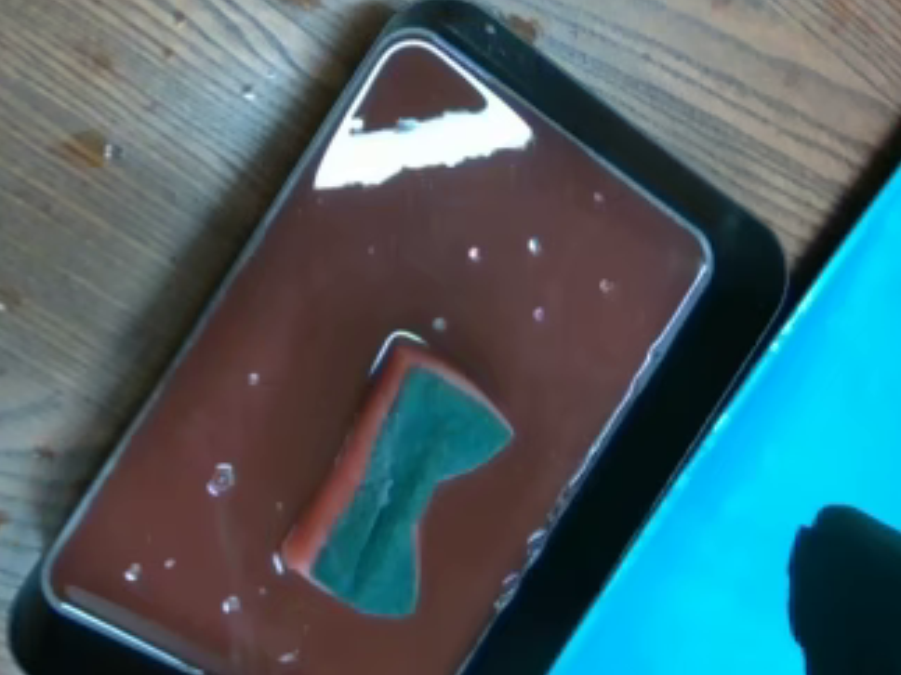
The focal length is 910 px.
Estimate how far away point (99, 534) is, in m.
0.331
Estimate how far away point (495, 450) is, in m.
0.359
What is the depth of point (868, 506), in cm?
41.2
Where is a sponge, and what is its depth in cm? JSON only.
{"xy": [430, 430], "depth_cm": 34.7}
